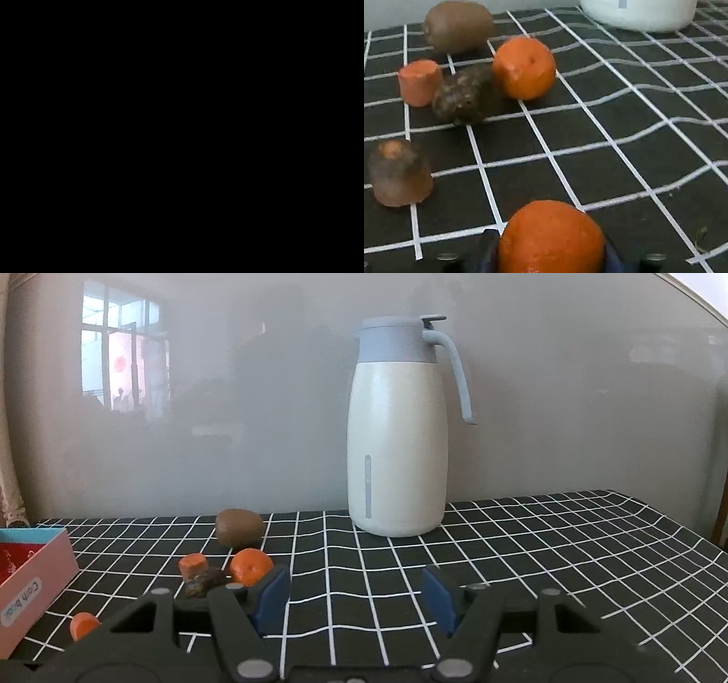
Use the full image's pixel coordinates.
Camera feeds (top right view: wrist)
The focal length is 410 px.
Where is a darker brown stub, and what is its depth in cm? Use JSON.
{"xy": [400, 174], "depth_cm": 18.2}
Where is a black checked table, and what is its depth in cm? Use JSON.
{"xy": [715, 174], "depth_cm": 20.7}
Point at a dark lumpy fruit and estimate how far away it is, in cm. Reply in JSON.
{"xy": [467, 95], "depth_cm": 23.2}
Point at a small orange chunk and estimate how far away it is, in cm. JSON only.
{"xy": [419, 82], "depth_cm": 26.2}
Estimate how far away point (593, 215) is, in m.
0.19
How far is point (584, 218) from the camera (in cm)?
13.5
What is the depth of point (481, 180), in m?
0.21
